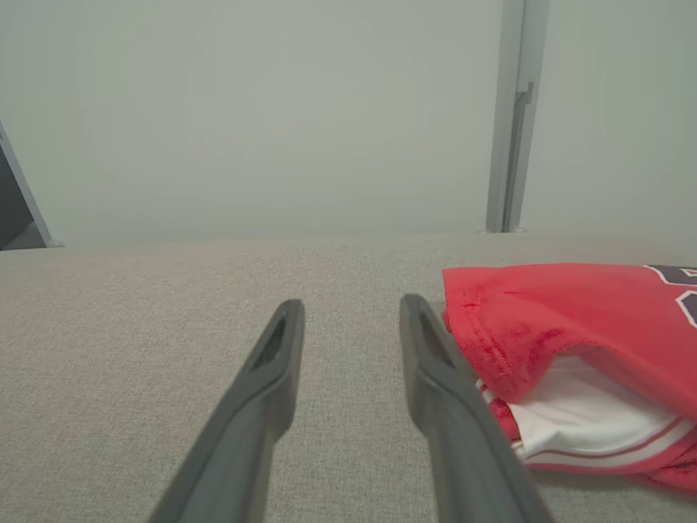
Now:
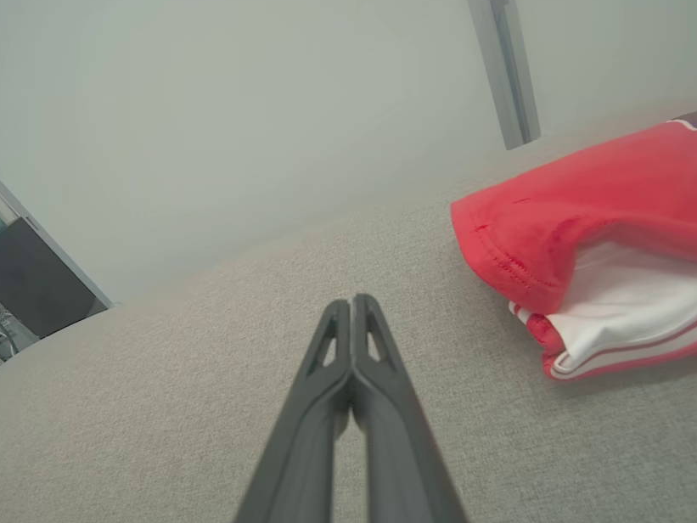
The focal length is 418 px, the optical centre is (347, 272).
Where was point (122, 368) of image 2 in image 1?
[61, 318]
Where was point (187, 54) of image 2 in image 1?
[224, 30]
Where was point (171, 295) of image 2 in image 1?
[133, 259]
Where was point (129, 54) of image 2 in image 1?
[167, 7]
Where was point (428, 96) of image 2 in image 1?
[433, 155]
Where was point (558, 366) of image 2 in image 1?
[508, 453]
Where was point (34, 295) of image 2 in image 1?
out of view
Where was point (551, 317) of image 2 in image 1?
[512, 406]
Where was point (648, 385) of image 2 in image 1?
[572, 490]
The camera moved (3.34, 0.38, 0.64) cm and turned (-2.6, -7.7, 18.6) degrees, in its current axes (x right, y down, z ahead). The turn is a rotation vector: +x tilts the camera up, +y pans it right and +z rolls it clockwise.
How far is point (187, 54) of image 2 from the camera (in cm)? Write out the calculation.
In image 1: (224, 30)
Lens distortion: small
Corrected for the turn = (224, 30) rotated by (2.6, 7.7, -18.6) degrees = (208, 58)
Disparity in x = 208 - 187 = 21 px
Pixels from centre = 208 - 347 = -139 px
Depth = (focal length · move right - pixels from centre · move ahead) / disparity = (418 · 3.34 - (-139) · 0.64) / 21 = (1396.12 - (-88.96)) / 21 = 1485.08 / 21 = 70.7 cm
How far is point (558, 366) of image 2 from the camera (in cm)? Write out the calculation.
In image 1: (508, 453)
Lens distortion: small
Corrected for the turn = (508, 453) rotated by (2.6, 7.7, -18.6) degrees = (623, 370)
Disparity in x = 623 - 558 = 65 px
Pixels from centre = 623 - 347 = 276 px
Depth = (focal length · move right - pixels from centre · move ahead) / disparity = (418 · 3.34 - 276 · 0.64) / 65 = (1396.12 - 176.64) / 65 = 1219.48 / 65 = 18.8 cm
